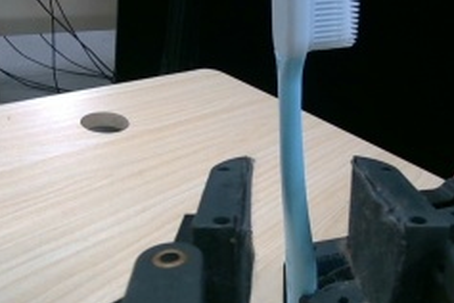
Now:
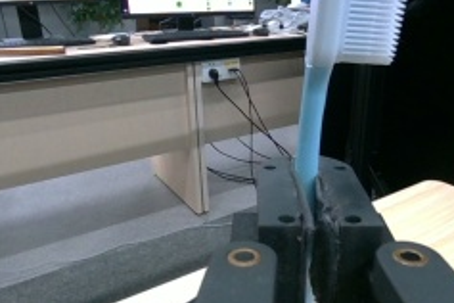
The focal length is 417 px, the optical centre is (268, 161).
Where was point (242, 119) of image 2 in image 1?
[41, 13]
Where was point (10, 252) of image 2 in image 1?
out of view
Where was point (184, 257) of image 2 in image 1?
out of view
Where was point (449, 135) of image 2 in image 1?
[260, 49]
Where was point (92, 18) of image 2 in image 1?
out of view
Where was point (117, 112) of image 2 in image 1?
out of view
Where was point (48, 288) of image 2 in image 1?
out of view
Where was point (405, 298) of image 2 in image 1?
on the gripper
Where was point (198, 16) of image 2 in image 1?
out of view
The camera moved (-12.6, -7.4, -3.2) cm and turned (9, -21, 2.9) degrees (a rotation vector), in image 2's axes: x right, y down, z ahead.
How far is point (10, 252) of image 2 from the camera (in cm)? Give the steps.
In image 1: out of view, so can't triangulate
Depth ≈ 162.5 cm
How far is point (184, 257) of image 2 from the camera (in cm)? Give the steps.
In image 1: out of view, so can't triangulate
Depth ≈ 157.9 cm
